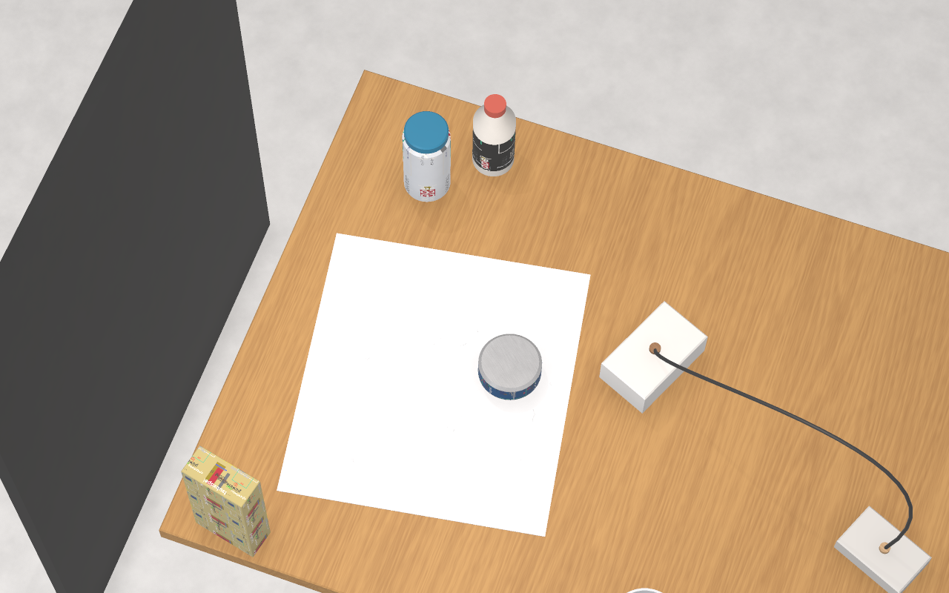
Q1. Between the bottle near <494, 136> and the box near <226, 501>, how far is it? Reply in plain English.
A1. That's roughly 0.65 m.

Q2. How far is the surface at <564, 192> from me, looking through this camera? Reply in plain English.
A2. 3.12 m or so.

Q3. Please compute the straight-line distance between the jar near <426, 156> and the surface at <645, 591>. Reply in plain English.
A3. Around 0.65 m, point to point.

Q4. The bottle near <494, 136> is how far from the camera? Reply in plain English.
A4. Looks like 3.03 m.

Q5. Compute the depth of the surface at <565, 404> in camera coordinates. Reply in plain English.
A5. 2.97 m, roughly.

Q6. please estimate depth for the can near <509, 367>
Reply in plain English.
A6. 2.96 m, roughly.

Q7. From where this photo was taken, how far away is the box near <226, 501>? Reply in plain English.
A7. About 2.73 m from the camera.

